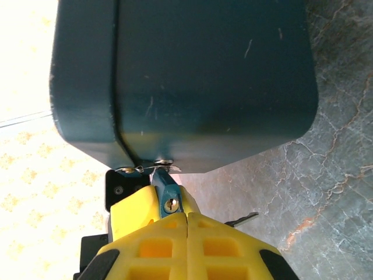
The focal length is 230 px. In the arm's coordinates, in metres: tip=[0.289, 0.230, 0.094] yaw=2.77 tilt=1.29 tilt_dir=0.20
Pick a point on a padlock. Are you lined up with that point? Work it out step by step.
Padlock: pixel (167, 192)
Going straight down, the gripper lands at: (347, 166)
Gap right in the image ~ -0.022 m
Gap up in the image ~ -0.016 m
Image right, in the arm's axes = (cos(yaw), sin(yaw)) = (cos(2.77), sin(2.77)) = (-0.932, 0.363)
Image up, in the arm's axes = (-sin(yaw), cos(yaw)) = (-0.363, -0.932)
Move = gap right * image right + gap up * image up = -0.022 * (-0.932, 0.363) + (-0.016) * (-0.363, -0.932) = (0.026, 0.007) m
New position = tip + move = (0.289, 0.230) + (0.026, 0.007) = (0.315, 0.237) m
Length of the move = sqrt(0.026**2 + 0.007**2) = 0.027 m
Lined up (within 0.02 m)? 0.027 >= 0.02, so no
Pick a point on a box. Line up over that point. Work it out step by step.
Box: pixel (204, 76)
Going straight down, the gripper lands at: (347, 166)
Gap right in the image ~ -0.026 m
Gap up in the image ~ 0.052 m
Image right, in the arm's axes = (cos(yaw), sin(yaw)) = (cos(2.77), sin(2.77)) = (-0.932, 0.363)
Image up, in the arm's axes = (-sin(yaw), cos(yaw)) = (-0.363, -0.932)
Move = gap right * image right + gap up * image up = -0.026 * (-0.932, 0.363) + 0.052 * (-0.363, -0.932) = (0.005, -0.058) m
New position = tip + move = (0.289, 0.230) + (0.005, -0.058) = (0.294, 0.172) m
Length of the move = sqrt(0.005**2 + (-0.058)**2) = 0.058 m
Lined up already (within 0.02 m)? 0.058 >= 0.02, so no
